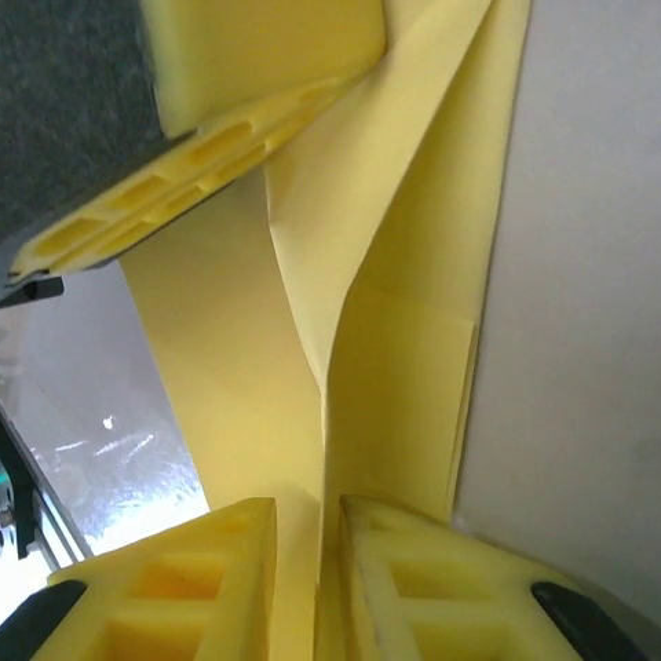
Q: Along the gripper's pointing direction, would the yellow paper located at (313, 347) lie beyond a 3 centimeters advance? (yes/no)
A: No.
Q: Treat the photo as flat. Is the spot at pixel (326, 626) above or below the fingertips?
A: Below.
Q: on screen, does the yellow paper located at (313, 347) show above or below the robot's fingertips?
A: Above.
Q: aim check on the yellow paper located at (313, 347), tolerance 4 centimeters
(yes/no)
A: Yes.
